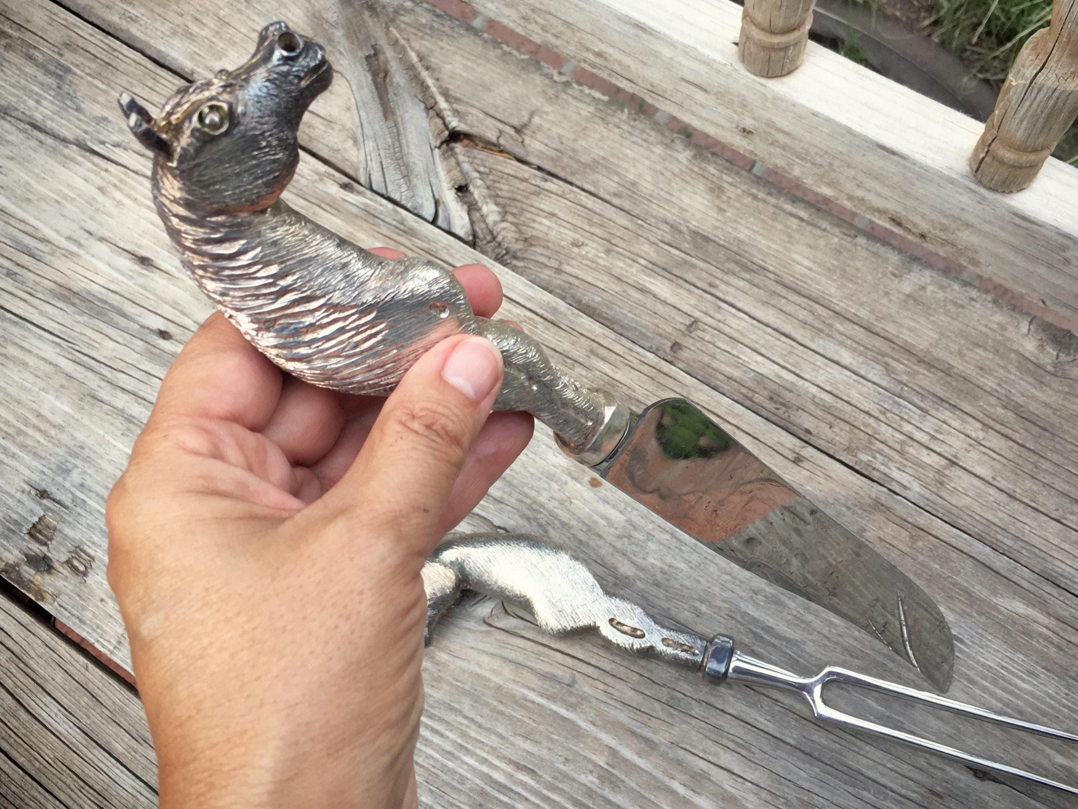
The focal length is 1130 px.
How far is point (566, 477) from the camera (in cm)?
42.7
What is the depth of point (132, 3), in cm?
48.1
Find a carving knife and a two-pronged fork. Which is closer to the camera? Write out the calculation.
Carving knife: at (428, 305), depth ≈ 31.5 cm
Two-pronged fork: at (639, 635), depth ≈ 39.1 cm
Depths: 31.5 < 39.1
Answer: carving knife
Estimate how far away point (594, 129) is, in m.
0.462
